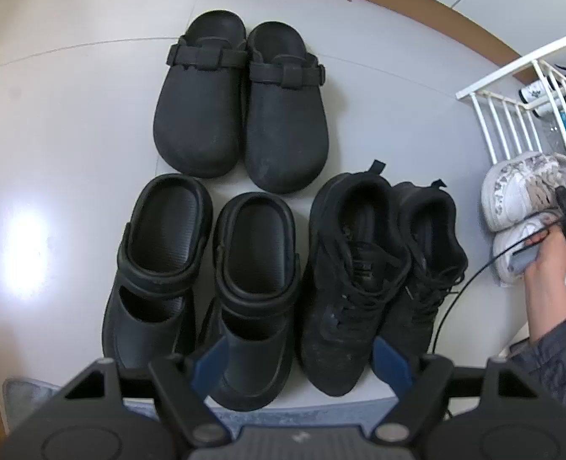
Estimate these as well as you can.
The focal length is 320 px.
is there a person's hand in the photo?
yes, a hand is visible at the right side.
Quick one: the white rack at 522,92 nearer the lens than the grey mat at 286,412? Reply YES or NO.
NO
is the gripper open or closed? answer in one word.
open
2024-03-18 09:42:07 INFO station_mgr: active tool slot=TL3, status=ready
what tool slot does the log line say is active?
the active tool slot is TL3.
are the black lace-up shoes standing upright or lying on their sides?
the black lace-up shoes are standing upright on their soles.
